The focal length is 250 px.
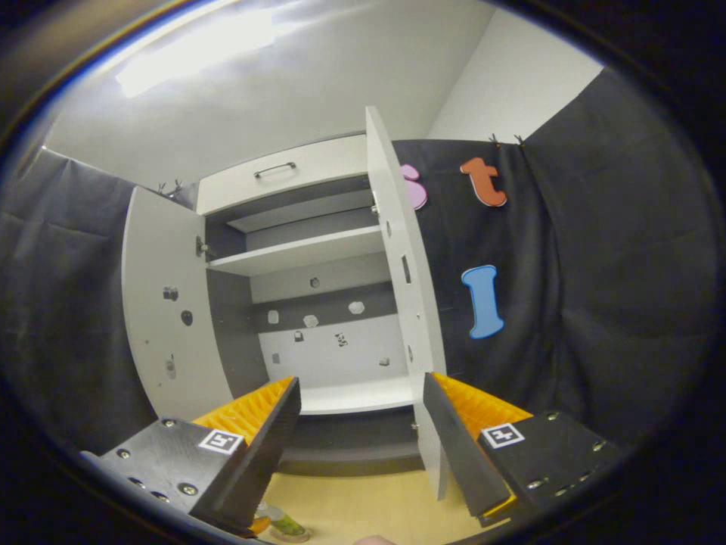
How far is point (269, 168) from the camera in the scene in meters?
0.57

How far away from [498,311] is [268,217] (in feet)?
3.16

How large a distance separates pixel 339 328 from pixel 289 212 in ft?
1.51

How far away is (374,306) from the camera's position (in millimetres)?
791

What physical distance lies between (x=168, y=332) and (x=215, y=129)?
2303 millimetres

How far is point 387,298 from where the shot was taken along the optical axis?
794mm

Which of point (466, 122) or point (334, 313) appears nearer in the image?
point (334, 313)

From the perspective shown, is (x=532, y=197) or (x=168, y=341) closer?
(x=168, y=341)

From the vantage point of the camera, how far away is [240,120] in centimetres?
160.8

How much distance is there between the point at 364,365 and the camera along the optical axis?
76.8cm

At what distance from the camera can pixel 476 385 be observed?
86.5cm

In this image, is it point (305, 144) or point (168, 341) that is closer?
point (168, 341)

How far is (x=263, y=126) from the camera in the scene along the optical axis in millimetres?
1806

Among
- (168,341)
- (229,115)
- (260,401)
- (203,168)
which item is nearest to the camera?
(260,401)

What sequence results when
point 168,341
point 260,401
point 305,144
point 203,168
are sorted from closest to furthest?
point 260,401
point 168,341
point 305,144
point 203,168

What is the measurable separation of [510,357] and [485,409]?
1036mm

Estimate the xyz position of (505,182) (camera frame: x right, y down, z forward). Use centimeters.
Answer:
(68.1, -48.8, 94.0)

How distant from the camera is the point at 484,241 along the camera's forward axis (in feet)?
3.01

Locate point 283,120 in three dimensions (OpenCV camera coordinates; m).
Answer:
(-0.750, -1.659, 1.806)

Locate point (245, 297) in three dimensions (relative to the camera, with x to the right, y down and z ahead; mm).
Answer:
(-391, 94, 734)

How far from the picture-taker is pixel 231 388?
1.632 ft

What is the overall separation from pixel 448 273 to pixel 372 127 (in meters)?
0.71

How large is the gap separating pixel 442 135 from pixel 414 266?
96.30 inches
